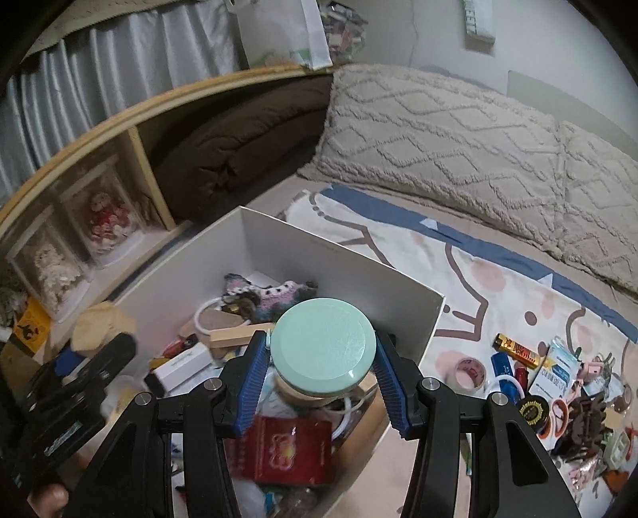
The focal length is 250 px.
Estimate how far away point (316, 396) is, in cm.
9.7
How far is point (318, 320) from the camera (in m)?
0.117
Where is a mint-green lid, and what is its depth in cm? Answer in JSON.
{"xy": [322, 342], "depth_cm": 10.8}
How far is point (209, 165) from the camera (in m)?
0.389
